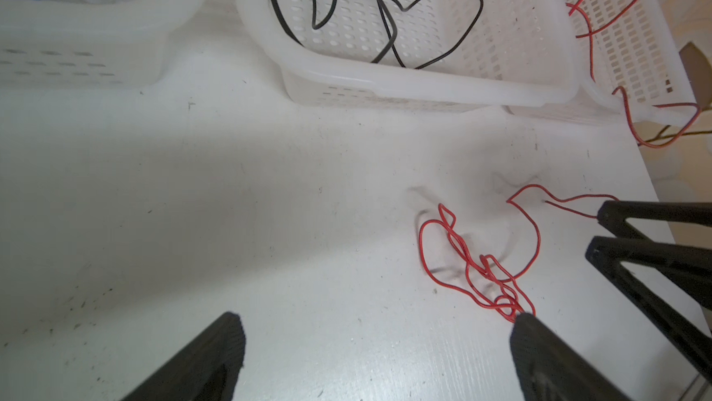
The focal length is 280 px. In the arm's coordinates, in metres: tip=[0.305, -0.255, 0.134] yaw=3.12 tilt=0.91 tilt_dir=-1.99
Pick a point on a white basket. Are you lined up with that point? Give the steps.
White basket: pixel (87, 36)
Going straight down, the gripper lands at: (299, 305)
Offset right in the image ≈ -0.103 m
Offset up in the image ≈ 0.089 m
Image right, in the arm's axes = (cos(yaw), sin(yaw)) = (cos(3.12), sin(3.12)) = (-1.000, 0.022)
Image up, in the arm's axes = (-sin(yaw), cos(yaw)) = (-0.022, -1.000)
Move = offset right · image right + offset up · image up = -0.103 · (-1.000, 0.022) + 0.089 · (-0.022, -1.000) = (0.101, -0.091) m
Target = tip + move = (0.305, -0.255) + (0.101, -0.091) = (0.406, -0.346) m
Length of the move = √(0.101² + (-0.091)²) = 0.136 m
Lined up (within 0.02 m)? 0.136 ≥ 0.02, so no
